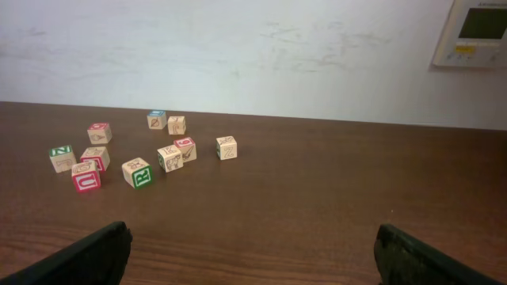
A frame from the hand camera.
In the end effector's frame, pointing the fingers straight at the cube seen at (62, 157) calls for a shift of 31 cm to the left and 12 cm down.
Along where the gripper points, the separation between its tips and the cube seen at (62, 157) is 29 cm.
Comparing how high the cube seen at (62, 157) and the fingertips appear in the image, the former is higher.
